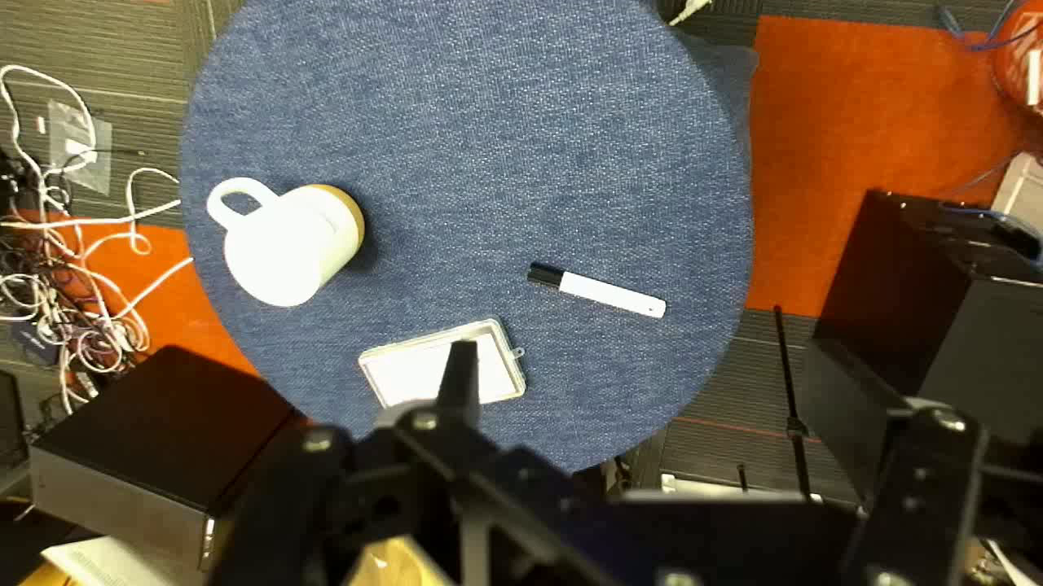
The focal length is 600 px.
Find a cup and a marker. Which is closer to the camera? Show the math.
Cup: at (291, 241), depth ≈ 50.8 cm
Marker: at (566, 282), depth ≈ 60.5 cm
Comparison: 50.8 < 60.5
Answer: cup
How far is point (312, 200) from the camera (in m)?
0.558
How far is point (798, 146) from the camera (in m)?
1.316
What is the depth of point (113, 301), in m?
1.711
